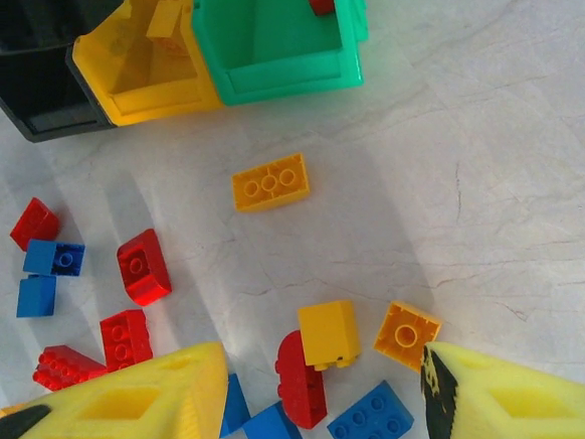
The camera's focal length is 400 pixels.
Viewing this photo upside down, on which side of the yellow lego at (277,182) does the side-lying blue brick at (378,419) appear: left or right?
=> left
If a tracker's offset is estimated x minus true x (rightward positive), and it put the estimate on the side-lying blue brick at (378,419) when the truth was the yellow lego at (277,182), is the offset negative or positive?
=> positive
